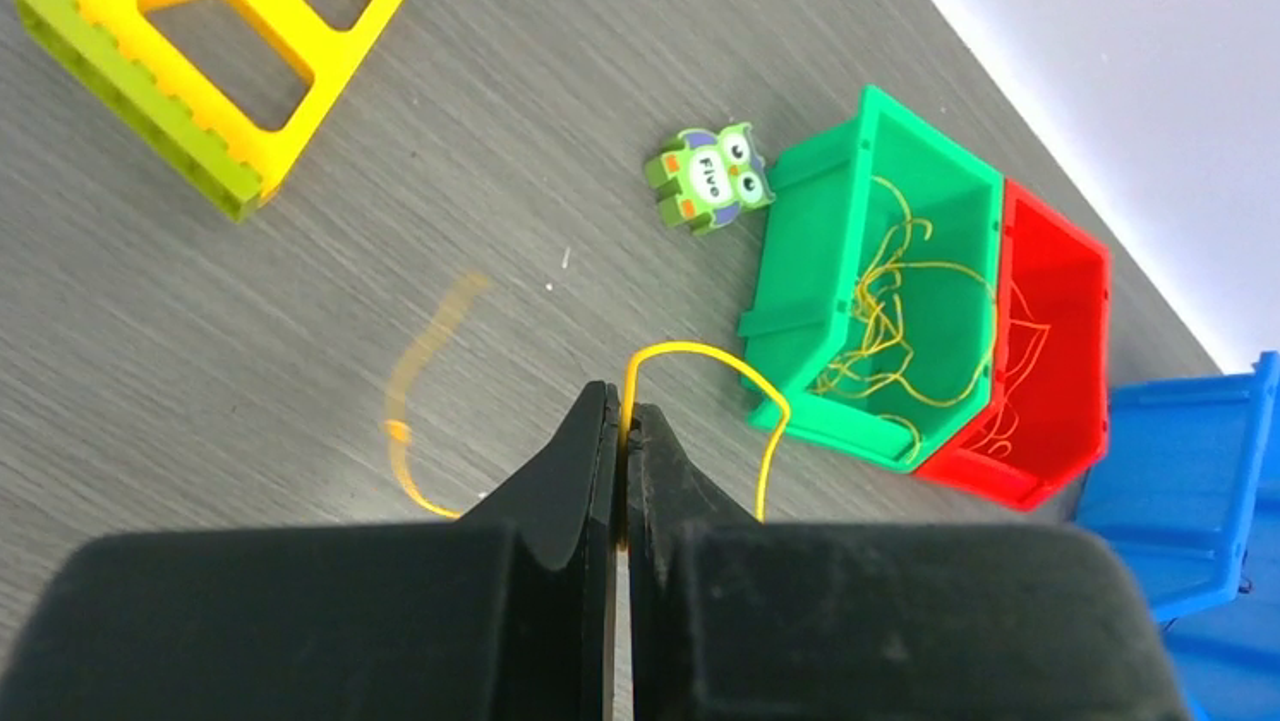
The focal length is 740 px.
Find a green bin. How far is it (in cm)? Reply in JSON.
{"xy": [833, 212], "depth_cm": 37.6}
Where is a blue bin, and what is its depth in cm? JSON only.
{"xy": [1222, 486], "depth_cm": 49.0}
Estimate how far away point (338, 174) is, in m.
0.314
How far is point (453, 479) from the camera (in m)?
0.321
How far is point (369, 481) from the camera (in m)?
0.303
